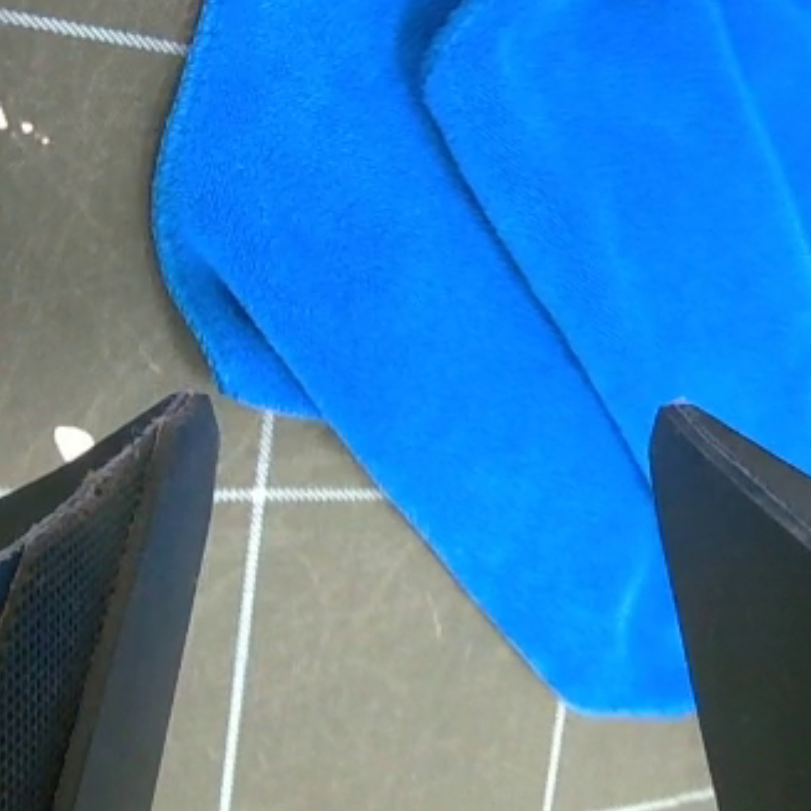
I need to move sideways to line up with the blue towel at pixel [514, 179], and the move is 0.020 m to the right.
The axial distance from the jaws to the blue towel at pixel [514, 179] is 0.104 m.
